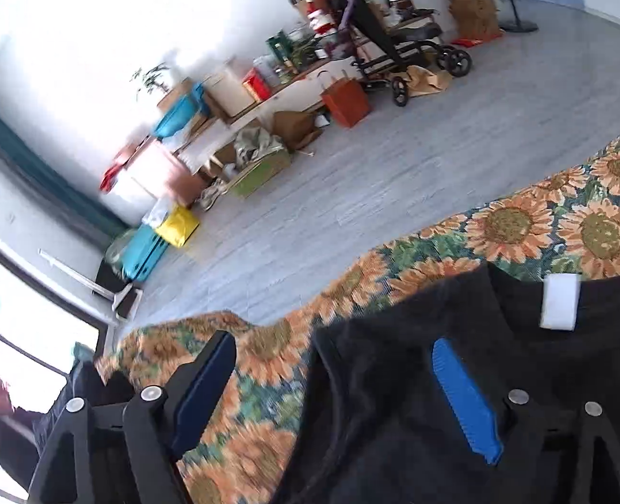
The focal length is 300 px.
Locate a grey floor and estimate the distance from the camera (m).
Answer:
(378, 169), 1.348 m

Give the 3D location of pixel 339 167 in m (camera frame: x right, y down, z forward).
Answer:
(0.154, -0.448, 1.517)

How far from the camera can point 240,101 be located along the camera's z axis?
1.736 metres

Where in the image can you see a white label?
[560, 302]

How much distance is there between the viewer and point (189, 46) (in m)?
1.575

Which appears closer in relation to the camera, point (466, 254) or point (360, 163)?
point (466, 254)

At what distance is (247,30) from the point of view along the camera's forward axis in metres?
1.597

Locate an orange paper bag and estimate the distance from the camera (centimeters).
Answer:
(347, 99), 161.9 centimeters

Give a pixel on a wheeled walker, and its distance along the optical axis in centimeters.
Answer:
(402, 49), 149.3 centimeters

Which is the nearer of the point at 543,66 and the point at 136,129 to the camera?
the point at 543,66

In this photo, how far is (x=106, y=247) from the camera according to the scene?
7.247ft

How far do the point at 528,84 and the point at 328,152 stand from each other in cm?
128.3

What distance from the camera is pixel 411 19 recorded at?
1.494 m

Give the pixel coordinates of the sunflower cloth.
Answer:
(593, 231)

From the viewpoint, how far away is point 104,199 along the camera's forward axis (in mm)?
2156

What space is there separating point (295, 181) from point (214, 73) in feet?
3.170

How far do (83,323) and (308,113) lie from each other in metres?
2.403

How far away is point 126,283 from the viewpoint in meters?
2.136

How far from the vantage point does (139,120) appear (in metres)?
1.858

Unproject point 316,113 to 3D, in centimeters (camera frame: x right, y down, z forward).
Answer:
(3.0, -92.9, 182.1)

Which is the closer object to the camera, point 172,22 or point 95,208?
point 172,22

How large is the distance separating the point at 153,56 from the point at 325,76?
4.143 ft

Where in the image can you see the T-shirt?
(402,446)
